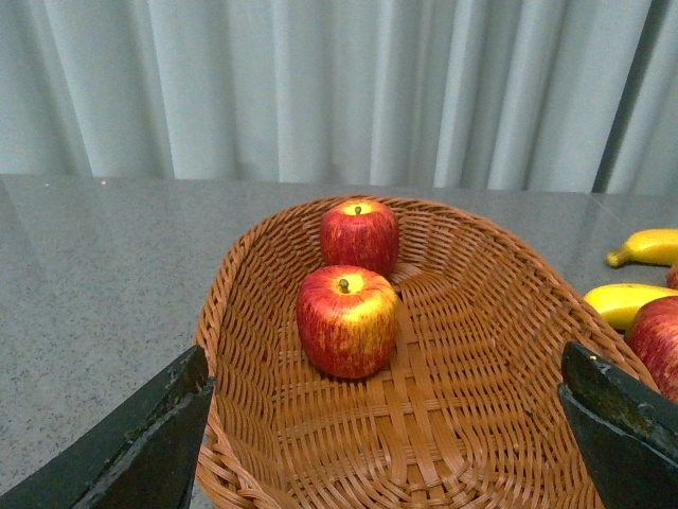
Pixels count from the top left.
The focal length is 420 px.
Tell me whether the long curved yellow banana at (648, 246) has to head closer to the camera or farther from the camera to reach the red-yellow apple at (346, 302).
closer

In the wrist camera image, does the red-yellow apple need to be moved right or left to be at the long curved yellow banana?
right

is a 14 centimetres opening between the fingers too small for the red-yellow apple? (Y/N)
N

